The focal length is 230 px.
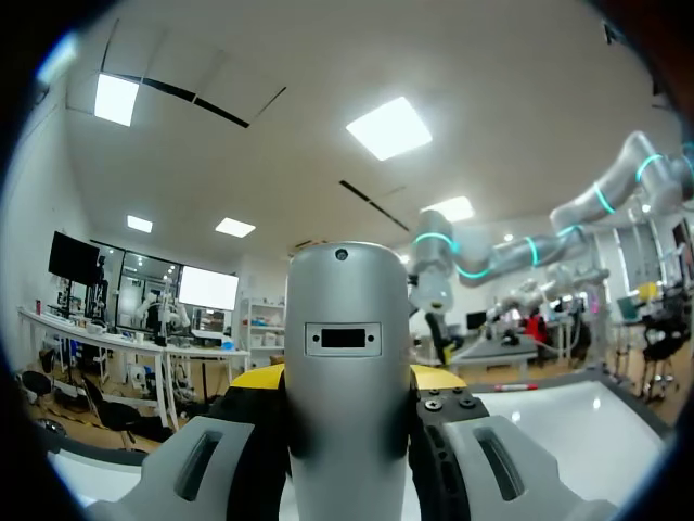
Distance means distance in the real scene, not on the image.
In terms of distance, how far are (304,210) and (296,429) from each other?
3.369 m

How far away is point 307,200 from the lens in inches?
117.79

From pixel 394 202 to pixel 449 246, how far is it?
274.1cm

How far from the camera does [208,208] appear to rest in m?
2.908

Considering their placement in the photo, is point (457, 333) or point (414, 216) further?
point (457, 333)

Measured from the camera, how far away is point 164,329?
1.936m

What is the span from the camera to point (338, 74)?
4.139ft

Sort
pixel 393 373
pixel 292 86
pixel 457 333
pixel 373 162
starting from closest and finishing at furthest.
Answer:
pixel 393 373 < pixel 292 86 < pixel 373 162 < pixel 457 333

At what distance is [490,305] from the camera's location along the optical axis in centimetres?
427.3

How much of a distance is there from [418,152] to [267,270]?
4186mm

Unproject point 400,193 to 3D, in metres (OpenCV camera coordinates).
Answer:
(0.637, -0.995, 2.889)

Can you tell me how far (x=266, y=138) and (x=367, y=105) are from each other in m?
1.006

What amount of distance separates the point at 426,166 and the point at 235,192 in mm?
2413

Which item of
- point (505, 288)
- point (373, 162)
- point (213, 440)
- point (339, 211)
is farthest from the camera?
point (505, 288)

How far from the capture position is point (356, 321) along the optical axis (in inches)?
2.87

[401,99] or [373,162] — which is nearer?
[401,99]

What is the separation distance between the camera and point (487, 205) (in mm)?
3006

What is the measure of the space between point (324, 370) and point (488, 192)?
3408 mm

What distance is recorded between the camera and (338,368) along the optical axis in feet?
0.228

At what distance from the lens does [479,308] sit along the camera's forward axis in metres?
4.426

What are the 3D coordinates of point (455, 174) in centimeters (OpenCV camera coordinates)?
(124.6, -114.1, 240.6)

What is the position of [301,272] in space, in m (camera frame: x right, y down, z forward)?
(-0.018, 0.001, 0.082)

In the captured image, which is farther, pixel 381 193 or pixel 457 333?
pixel 457 333
